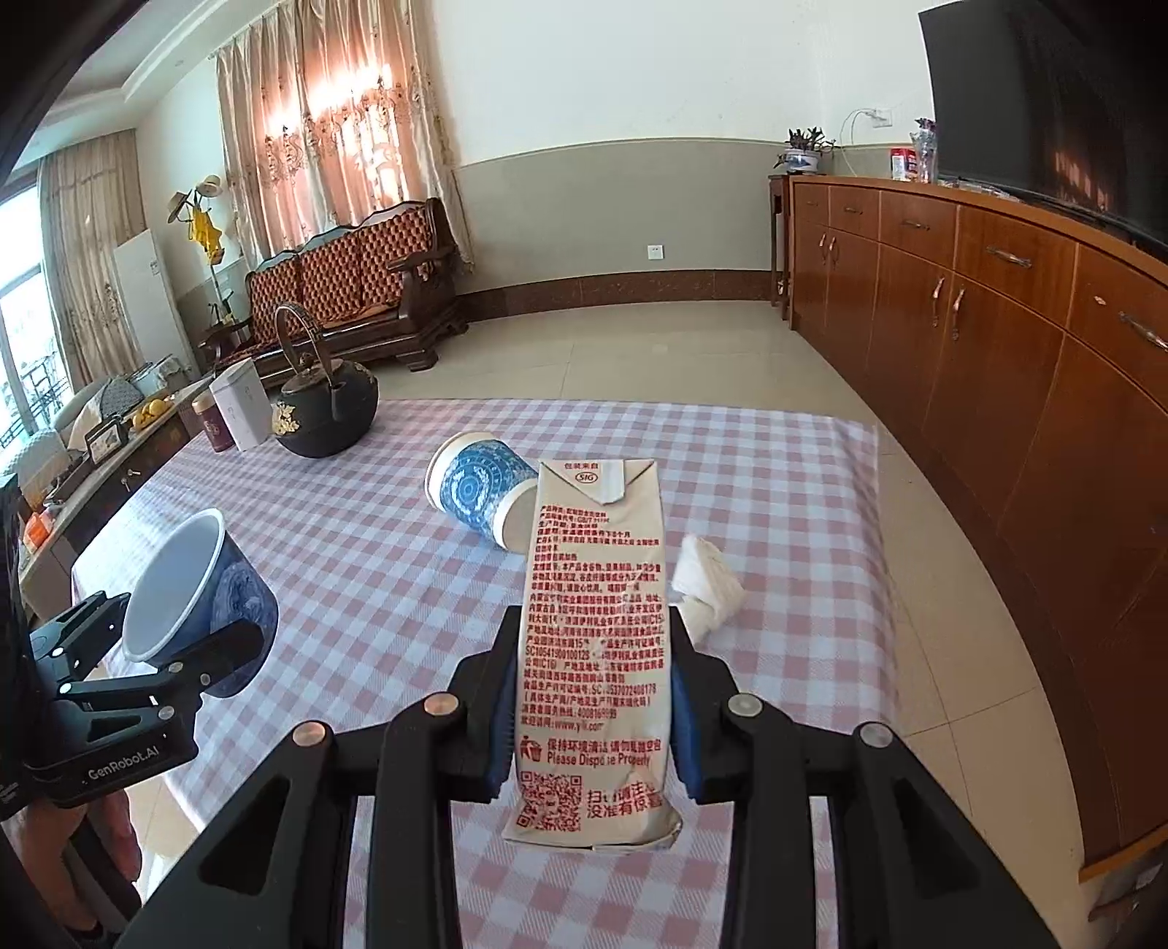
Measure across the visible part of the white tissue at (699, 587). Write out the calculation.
Actual size ≈ 4.4 cm
Edge pixels: (679, 554), (722, 623)
Apparent size = √((722 − 679)² + (623 − 554)²) = 81 px
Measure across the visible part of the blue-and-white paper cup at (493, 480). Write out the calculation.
Actual size ≈ 6.0 cm
Edge pixels: (467, 525), (512, 450)
Apparent size = √((512 − 467)² + (525 − 450)²) = 87 px
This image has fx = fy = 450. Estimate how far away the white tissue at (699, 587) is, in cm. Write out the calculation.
Distance from the camera = focal length × actual size ÷ apparent size = 450 × 4.4 ÷ 81 = 24.4 cm
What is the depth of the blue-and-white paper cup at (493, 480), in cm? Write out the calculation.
Distance from the camera = focal length × actual size ÷ apparent size = 450 × 6.0 ÷ 87 = 31.0 cm
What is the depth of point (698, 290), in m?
2.315
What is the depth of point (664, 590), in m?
0.105
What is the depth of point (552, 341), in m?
2.057
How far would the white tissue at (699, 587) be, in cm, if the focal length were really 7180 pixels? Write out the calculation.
Distance from the camera = focal length × actual size ÷ apparent size = 7180 × 4.4 ÷ 81 = 390.0 cm
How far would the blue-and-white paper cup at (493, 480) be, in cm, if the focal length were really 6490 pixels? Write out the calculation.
Distance from the camera = focal length × actual size ÷ apparent size = 6490 × 6.0 ÷ 87 = 447.6 cm
